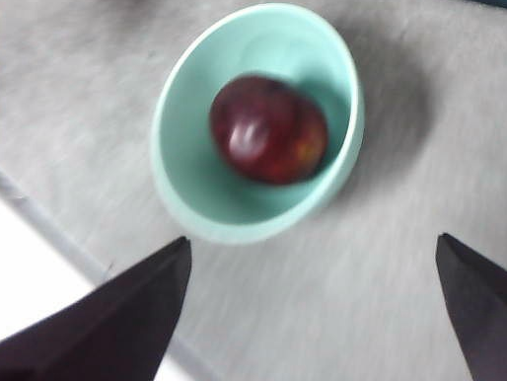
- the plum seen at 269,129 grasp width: 0.06 metres
